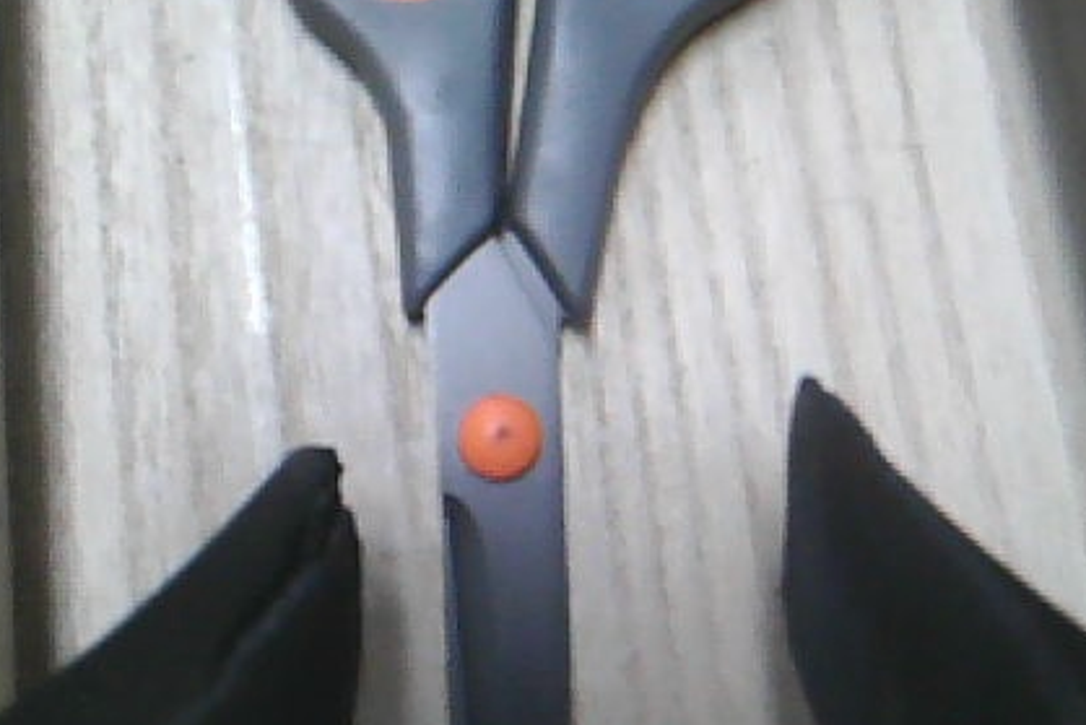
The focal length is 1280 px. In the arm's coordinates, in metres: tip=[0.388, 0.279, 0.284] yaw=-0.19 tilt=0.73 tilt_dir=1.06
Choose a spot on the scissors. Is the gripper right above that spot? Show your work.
Scissors: pixel (502, 240)
Spot straight below the gripper: (505, 555)
Gap right in the picture ≈ 0.000 m
Gap up in the picture ≈ 0.039 m
Picture right, in the arm's axes = (cos(yaw), sin(yaw)) = (cos(-0.19), sin(-0.19)) = (0.982, -0.189)
Picture up, in the arm's axes = (-sin(yaw), cos(yaw)) = (0.189, 0.982)
Move = gap right · picture right + gap up · picture up = 0.000 · (0.982, -0.189) + 0.039 · (0.189, 0.982) = (0.007, 0.038) m
Goal = tip + move = (0.388, 0.279) + (0.007, 0.038) = (0.395, 0.317) m
Distance to move = √(0.007² + 0.038²) = 0.039 m
Lined up (within 0.02 m)? 0.039 ≥ 0.02, so no
